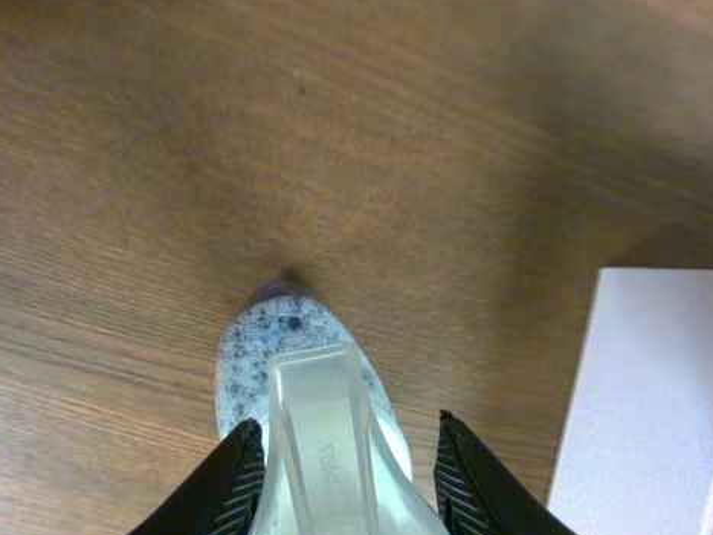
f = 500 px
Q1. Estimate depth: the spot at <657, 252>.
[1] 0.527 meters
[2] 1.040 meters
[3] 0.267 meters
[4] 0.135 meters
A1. 3

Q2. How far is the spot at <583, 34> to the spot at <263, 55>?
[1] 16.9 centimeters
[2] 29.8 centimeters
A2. 1

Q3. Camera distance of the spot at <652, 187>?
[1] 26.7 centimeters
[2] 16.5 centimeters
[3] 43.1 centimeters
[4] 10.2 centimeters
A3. 1

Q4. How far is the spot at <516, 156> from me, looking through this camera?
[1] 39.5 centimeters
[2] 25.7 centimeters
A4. 2

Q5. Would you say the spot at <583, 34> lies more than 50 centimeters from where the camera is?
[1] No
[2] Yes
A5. 1

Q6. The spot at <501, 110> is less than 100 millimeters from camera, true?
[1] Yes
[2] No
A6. 2

